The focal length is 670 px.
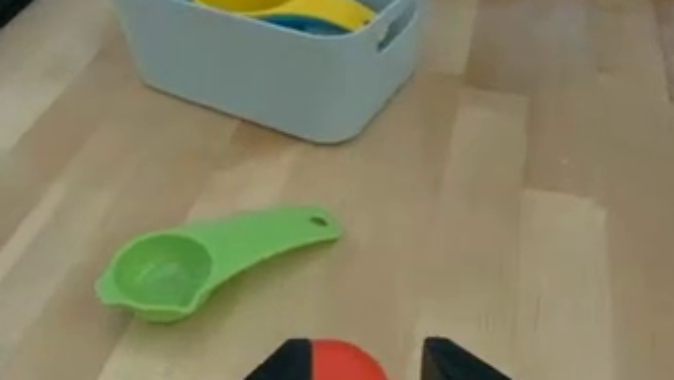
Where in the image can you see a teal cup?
(301, 21)

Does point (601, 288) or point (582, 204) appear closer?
point (601, 288)

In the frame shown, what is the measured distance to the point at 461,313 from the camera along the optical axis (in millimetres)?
336

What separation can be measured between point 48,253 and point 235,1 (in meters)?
0.227

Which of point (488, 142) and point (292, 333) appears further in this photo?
point (488, 142)

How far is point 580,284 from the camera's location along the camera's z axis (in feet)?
1.150

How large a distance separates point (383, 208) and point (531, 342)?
0.116m

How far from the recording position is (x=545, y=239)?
0.375 meters

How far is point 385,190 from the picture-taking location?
40.4 cm

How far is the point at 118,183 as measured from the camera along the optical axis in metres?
0.408

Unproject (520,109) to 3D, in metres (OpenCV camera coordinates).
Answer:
(0.124, -0.054, 0.465)

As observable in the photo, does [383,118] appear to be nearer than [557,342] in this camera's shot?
No

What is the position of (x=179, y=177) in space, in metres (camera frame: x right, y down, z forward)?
(-0.099, -0.007, 0.413)

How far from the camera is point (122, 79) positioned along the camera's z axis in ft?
1.626

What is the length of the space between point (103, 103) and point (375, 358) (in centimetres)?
28.2

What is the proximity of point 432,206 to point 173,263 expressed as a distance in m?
0.153

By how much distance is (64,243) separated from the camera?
1.213ft

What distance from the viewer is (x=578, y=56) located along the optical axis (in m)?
0.516
